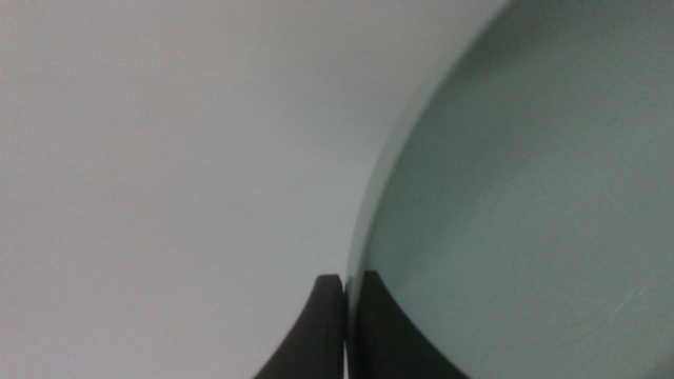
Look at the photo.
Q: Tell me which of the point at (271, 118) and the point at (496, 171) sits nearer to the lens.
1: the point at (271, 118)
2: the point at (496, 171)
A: 2
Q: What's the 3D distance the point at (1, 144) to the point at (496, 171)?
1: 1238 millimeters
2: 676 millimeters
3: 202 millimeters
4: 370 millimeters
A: 3
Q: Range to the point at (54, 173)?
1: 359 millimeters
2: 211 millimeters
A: 2
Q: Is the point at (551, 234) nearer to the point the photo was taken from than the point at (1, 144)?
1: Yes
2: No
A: 1
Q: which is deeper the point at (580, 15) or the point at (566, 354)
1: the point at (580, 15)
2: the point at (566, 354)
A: 2
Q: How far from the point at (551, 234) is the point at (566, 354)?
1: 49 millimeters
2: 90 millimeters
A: 1
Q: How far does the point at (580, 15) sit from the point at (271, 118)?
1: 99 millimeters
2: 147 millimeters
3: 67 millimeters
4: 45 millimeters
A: 2
